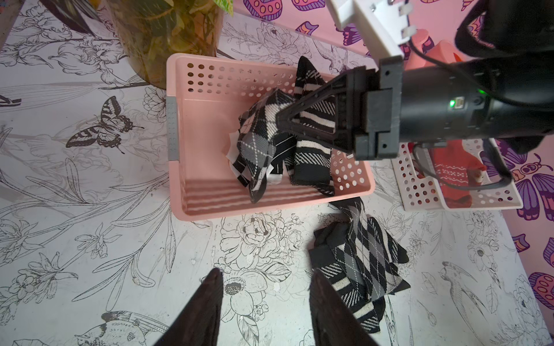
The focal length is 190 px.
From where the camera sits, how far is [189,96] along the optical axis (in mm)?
324

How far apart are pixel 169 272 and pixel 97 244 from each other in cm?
9.1

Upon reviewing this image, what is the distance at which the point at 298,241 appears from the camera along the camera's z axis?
0.326 meters

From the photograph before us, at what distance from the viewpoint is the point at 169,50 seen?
0.260 meters

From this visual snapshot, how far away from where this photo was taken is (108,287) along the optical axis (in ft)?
0.751

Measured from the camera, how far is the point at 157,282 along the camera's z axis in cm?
24.6

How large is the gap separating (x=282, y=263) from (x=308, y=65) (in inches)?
11.69

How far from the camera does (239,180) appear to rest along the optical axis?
31.8cm

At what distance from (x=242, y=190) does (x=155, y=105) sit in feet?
0.617

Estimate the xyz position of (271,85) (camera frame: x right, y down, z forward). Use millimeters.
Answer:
(6, -139, 345)

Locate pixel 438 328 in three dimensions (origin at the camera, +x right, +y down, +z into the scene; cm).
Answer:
(32.6, 28.3, 36.9)

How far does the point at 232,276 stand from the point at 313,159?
0.208 m

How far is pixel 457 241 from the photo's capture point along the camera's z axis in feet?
1.514

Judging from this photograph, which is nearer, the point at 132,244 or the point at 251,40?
the point at 132,244

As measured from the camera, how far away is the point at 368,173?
12.31 inches

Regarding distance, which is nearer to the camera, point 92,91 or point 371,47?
point 371,47

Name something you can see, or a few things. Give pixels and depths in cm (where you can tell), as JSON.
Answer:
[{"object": "black-and-white argyle sock", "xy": [257, 150], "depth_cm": 22.2}, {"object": "pink basket", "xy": [255, 206]}]

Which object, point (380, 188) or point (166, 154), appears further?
point (380, 188)
